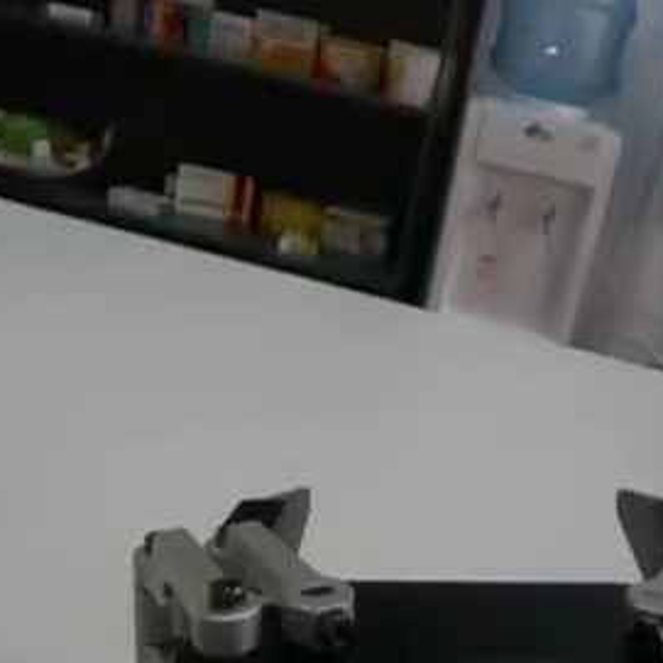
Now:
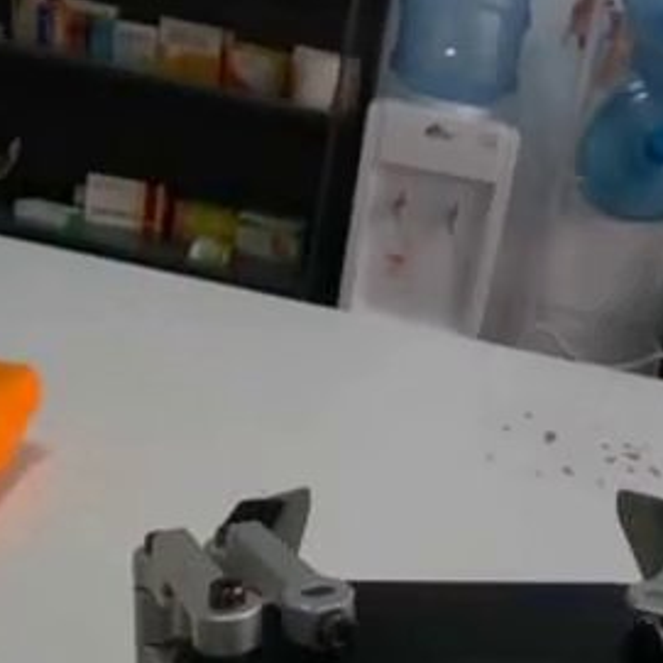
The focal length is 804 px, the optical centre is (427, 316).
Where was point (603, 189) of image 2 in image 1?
out of view
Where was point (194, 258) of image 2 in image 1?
[282, 251]
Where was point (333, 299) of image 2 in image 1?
[420, 298]
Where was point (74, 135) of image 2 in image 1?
[167, 125]
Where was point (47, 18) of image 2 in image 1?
[146, 8]
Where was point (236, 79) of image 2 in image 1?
[329, 73]
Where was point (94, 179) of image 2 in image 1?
[184, 169]
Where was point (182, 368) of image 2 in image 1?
[339, 382]
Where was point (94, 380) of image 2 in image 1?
[256, 393]
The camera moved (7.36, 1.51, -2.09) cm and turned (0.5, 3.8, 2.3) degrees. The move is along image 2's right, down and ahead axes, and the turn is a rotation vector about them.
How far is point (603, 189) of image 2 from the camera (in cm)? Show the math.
Same point in image 1: out of view, so can't triangulate
Depth by eye ≈ 156.1 cm
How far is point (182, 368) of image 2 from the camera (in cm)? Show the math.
Same point in image 1: (339, 382)
Lens distortion: small
With the camera's turn undone = (339, 382) rotated by (-0.5, -3.8, -2.3) degrees = (287, 394)
Shift in x = 287 − 182 = 105 px
Pixels from centre = 287 − 427 = -140 px
Depth = (focal length × move right − pixels from centre × move ahead) / shift = (804 × 7.36 − (-140) × (-2.09)) / 105 = (5917.44 − 292.6) / 105 = 5624.84 / 105 = 53.6 cm
